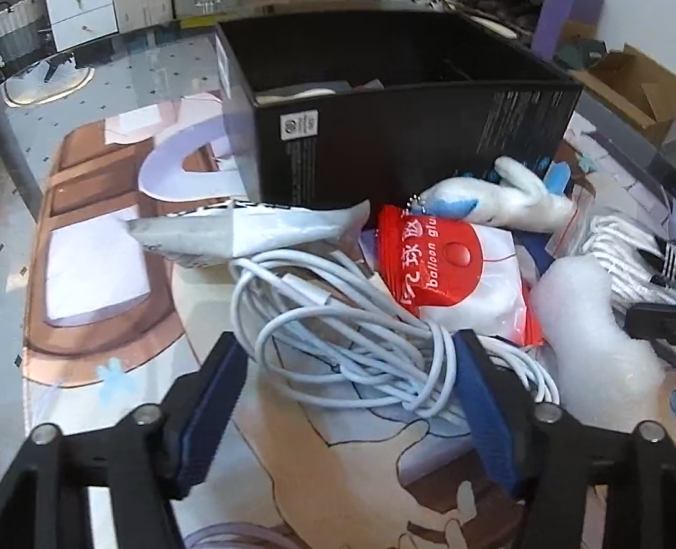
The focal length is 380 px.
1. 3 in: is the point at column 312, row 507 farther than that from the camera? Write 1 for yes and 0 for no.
1
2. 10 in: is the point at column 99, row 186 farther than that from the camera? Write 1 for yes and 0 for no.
0
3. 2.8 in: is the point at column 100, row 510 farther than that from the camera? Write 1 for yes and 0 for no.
1
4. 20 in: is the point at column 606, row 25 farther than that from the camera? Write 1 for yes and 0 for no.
1
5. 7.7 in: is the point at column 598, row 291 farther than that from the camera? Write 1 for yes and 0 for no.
0
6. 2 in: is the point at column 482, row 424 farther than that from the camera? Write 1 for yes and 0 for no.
1
